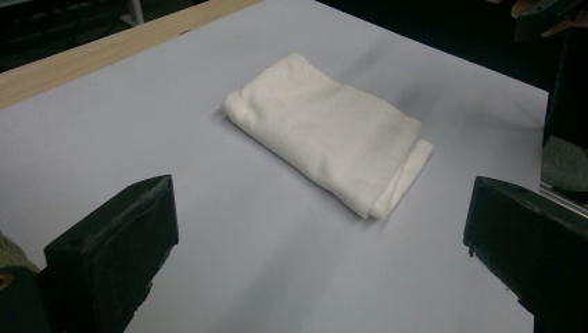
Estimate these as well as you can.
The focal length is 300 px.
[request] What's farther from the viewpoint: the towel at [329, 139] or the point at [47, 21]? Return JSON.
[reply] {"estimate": "point at [47, 21]"}
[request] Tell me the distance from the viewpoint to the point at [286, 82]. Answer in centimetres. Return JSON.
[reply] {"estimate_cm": 34.8}
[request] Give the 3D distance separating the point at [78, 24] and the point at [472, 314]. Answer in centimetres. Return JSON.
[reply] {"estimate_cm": 218.0}
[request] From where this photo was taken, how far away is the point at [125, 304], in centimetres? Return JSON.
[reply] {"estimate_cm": 6.5}
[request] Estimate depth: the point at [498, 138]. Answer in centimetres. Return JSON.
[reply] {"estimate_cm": 38.5}
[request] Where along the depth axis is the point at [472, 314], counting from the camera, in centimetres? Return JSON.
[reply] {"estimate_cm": 23.4}
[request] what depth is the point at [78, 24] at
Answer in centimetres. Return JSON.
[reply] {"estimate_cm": 167.7}
